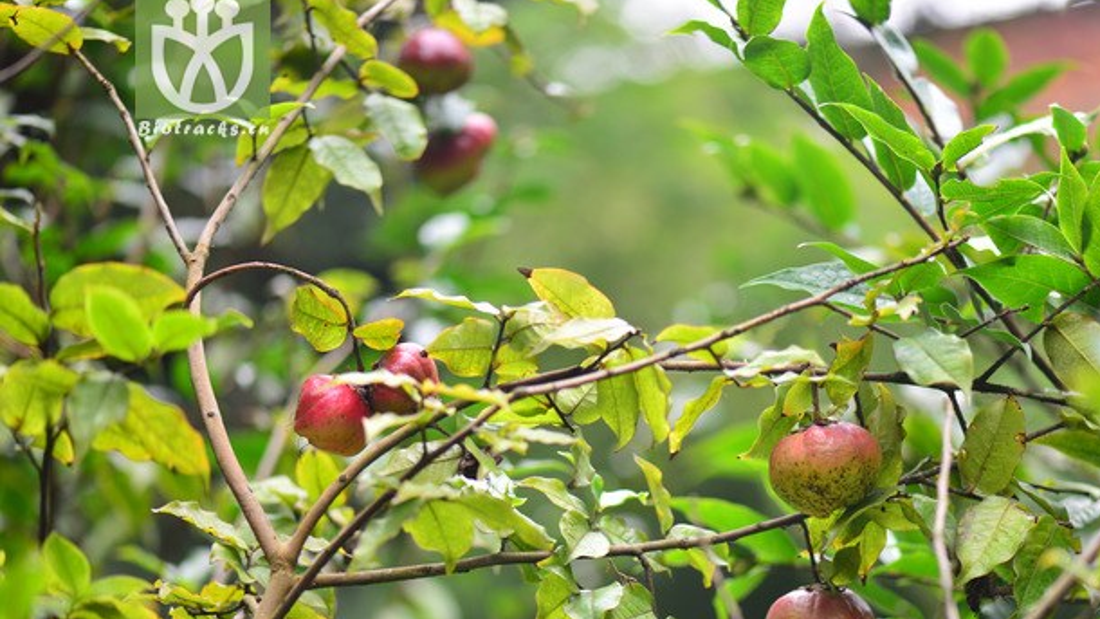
Could you tell me the width of the green fruit seen at <825, 466> in centimeters? Leave out the unit. 5.0
Find the distance between the branch seen at <541, 556> and the camera. [centimeters] Leave out the unit. 82.0
how long is the thing, the branch seen at <541, 556>
[centimeters] Leave out the unit. 21.8
Please report the distance between the lens and the green fruit seen at <825, 466>. [centimeters] Leave out the unit. 81.3
